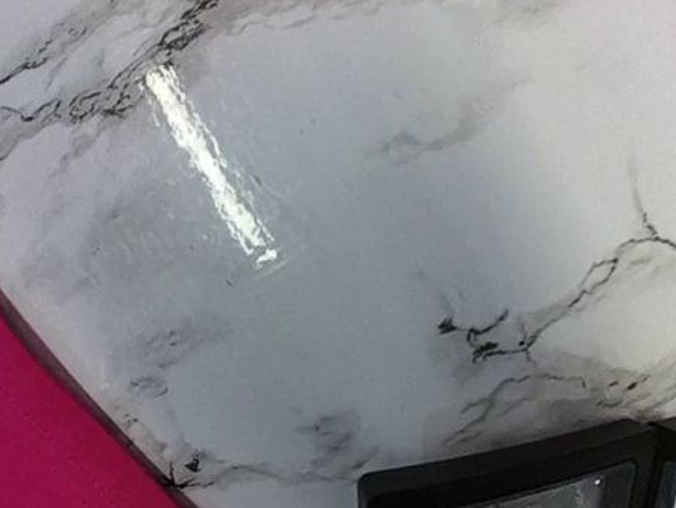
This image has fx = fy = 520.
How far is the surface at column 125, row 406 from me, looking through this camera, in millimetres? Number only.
109
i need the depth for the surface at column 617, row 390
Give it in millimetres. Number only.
107
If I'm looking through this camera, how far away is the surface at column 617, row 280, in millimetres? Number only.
105
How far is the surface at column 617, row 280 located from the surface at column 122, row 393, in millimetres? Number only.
114
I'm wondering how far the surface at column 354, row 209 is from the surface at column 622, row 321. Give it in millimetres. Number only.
65
